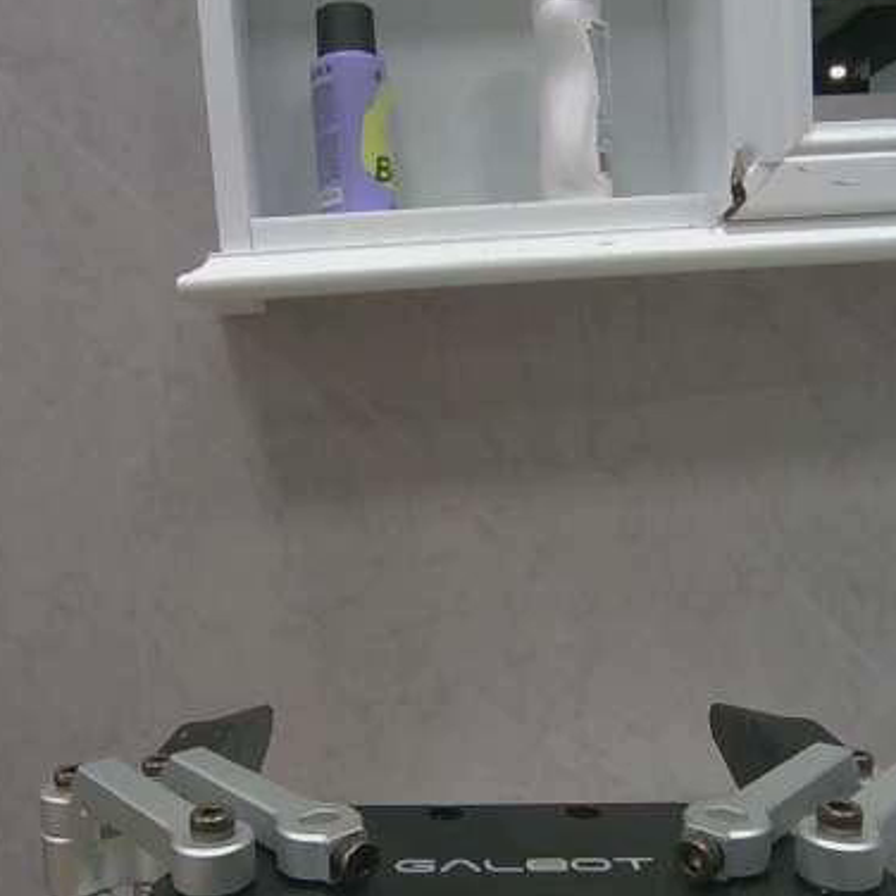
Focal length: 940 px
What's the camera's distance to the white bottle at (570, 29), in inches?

The range from the camera to the white bottle at (570, 29) is 20 in.

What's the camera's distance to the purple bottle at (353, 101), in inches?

The range from the camera to the purple bottle at (353, 101) is 20 in.

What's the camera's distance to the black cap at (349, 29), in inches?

The range from the camera to the black cap at (349, 29) is 20 in.

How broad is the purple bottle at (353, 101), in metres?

The real width of the purple bottle at (353, 101) is roughly 0.04 m.

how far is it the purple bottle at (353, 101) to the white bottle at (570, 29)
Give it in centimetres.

The estimated distance from the white bottle at (570, 29) to the purple bottle at (353, 101) is 12 cm.

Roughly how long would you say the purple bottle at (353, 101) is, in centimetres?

The object referred to as the purple bottle at (353, 101) is roughly 12 cm long.

